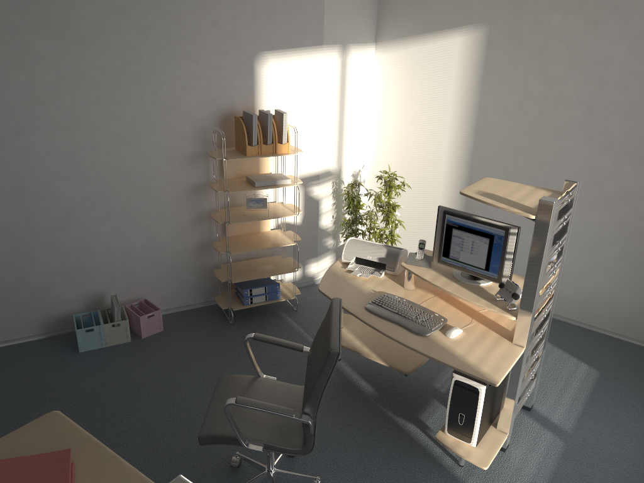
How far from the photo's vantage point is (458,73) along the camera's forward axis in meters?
4.72

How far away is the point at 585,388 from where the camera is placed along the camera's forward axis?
3.90 metres

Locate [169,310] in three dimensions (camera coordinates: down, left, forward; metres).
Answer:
(0.58, 1.29, 4.70)

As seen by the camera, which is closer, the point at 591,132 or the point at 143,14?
the point at 143,14

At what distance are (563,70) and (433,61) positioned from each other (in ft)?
3.53

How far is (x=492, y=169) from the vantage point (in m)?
4.79

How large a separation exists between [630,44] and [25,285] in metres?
4.69

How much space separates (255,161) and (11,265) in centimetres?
196

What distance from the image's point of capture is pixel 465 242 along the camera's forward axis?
3351mm

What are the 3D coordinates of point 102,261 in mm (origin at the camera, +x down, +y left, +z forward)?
(158, 1702, 4319)

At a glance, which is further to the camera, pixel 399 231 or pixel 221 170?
pixel 399 231

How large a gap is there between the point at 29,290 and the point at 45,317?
259mm

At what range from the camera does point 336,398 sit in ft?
12.2

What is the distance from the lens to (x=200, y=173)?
4.42 meters

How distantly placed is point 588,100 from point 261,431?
3.38 meters

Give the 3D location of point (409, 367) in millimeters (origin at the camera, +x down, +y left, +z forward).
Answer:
(814, -567, 3602)

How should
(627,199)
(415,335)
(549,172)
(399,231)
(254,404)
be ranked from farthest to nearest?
1. (399,231)
2. (549,172)
3. (627,199)
4. (415,335)
5. (254,404)

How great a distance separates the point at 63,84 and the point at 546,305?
11.3 feet

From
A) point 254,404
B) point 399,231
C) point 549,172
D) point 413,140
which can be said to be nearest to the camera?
point 254,404

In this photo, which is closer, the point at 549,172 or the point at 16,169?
the point at 16,169

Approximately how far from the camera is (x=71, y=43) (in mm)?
3706

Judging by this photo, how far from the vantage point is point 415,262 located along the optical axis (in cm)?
361

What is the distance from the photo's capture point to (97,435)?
3.35 metres
